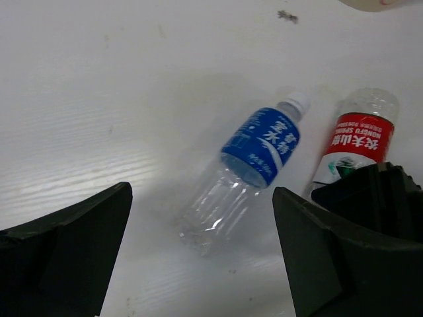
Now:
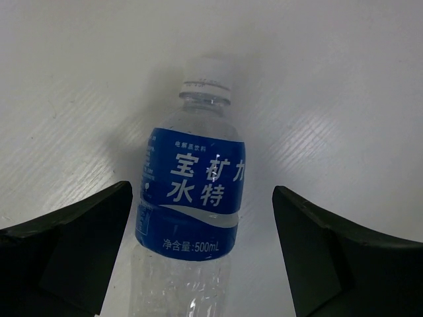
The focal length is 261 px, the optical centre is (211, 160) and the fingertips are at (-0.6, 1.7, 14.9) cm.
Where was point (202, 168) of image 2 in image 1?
[284, 131]
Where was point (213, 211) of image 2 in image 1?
[279, 155]
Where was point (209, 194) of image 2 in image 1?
[282, 146]
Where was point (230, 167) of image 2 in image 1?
[294, 142]
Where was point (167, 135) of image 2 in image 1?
[274, 111]
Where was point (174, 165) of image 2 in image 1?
[273, 124]
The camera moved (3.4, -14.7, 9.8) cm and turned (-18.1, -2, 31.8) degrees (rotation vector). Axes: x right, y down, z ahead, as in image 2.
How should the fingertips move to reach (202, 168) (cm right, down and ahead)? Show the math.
Match in image 1: (284, 131)
Lens distortion: small
Without the rotation = (284, 131) rotated by (18.1, 2, -31.8) degrees = (249, 2)
Parallax in y = 2 - 168 = -166 px
Pixels from centre = 2 - 160 = -158 px
Depth = (focal length * move down - pixels from centre * move ahead) / parallax = (261 * (-14.7) - (-158) * 9.8) / (-166) = (-3836.7 - (-1548.4)) / (-166) = -2288.3 / (-166) = 13.8 cm
Right of the camera = (x - centre x) * depth / focal length = (202 - 211) * 13.8 / 261 = -0.5 cm
Down from the camera = (y - centre y) * depth / focal length = (168 - 160) * 13.8 / 261 = 0.4 cm
From the fingertips = (right, down, depth) - fingertips = (-0.5, 0.4, 13.8) - (-0.6, 1.7, 14.9) = (0.1, -1.3, -1.1) cm
Would the fingertips close on that exact spot? maybe
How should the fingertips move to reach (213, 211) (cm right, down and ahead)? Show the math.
Match in image 1: (279, 155)
Lens distortion: small
Without the rotation = (279, 155) rotated by (18.1, 2, -31.8) degrees = (256, 31)
Parallax in y = 31 - 211 = -180 px
Pixels from centre = 31 - 160 = -129 px
Depth = (focal length * move down - pixels from centre * move ahead) / parallax = (261 * (-14.7) - (-129) * 9.8) / (-180) = (-3836.7 - (-1264.2)) / (-180) = -2572.5 / (-180) = 14.3 cm
Right of the camera = (x - centre x) * depth / focal length = (213 - 211) * 14.3 / 261 = 0.1 cm
Down from the camera = (y - centre y) * depth / focal length = (211 - 160) * 14.3 / 261 = 2.8 cm
From the fingertips = (right, down, depth) - fingertips = (0.1, 2.8, 14.3) - (-0.6, 1.7, 14.9) = (0.7, 1.1, -0.6) cm
Would the fingertips close on that exact spot? yes
